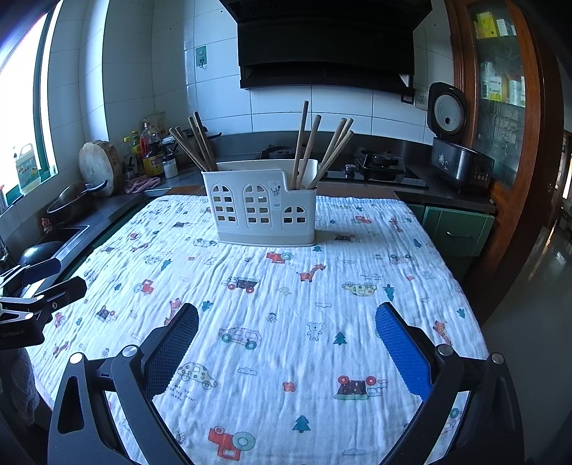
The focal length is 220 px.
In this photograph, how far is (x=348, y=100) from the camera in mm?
932

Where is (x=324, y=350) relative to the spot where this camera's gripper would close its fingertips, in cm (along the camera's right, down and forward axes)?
(4.3, 8.3, 9.5)

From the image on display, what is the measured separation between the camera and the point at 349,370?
0.200 m

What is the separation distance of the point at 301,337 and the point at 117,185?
1.017 m

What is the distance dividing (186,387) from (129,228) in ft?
1.605

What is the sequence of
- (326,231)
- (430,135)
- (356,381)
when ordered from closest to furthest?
(356,381), (326,231), (430,135)

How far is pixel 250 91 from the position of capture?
0.965m

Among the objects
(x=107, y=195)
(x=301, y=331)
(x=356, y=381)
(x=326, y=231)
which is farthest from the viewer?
(x=107, y=195)

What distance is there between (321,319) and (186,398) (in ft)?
0.613

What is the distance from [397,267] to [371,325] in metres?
0.132

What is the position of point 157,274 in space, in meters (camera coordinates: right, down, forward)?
(-0.222, 0.054, 0.336)

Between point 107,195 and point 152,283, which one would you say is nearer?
point 152,283

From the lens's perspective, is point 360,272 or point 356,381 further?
point 360,272

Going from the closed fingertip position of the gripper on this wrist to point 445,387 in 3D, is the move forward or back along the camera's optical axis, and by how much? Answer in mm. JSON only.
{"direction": "back", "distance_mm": 87}

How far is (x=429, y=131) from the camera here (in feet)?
3.049

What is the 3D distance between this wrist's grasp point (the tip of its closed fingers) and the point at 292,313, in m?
0.152

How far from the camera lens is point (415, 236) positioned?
407 millimetres

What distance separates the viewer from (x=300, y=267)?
1.121 feet

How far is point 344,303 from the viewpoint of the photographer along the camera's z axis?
0.914 ft

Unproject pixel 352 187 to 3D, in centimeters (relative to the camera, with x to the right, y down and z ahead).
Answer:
(20.3, -16.8, 62.6)

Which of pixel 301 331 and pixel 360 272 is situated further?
pixel 360 272

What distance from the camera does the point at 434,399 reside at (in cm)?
4.0

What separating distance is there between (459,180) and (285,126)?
0.903 metres

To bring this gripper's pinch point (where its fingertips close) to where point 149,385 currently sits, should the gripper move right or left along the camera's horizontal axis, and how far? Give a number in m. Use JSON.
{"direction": "left", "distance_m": 0.048}

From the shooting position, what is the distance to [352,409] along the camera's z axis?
0.163 meters

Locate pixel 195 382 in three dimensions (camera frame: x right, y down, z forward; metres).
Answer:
(-0.097, 0.151, 0.190)

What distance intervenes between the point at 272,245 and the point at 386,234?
0.754 feet
